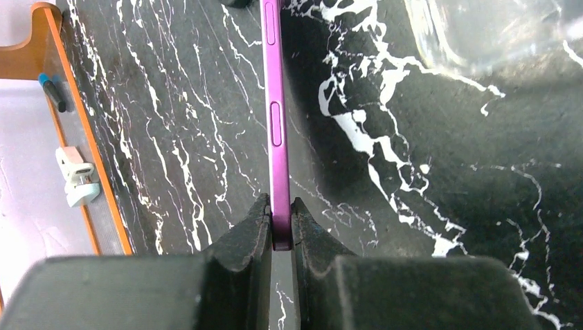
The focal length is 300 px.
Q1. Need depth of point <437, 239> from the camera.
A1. About 0.14 m

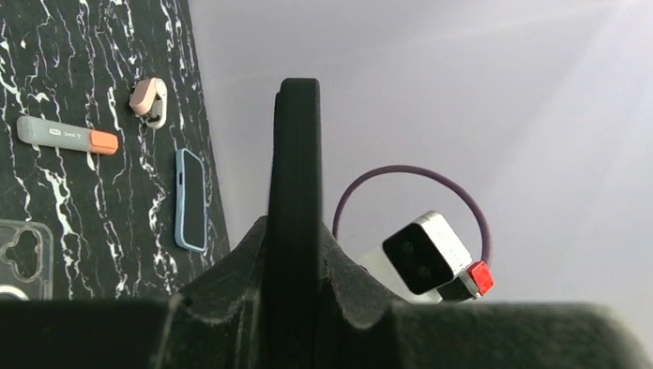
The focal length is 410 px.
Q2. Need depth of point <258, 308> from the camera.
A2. About 0.08 m

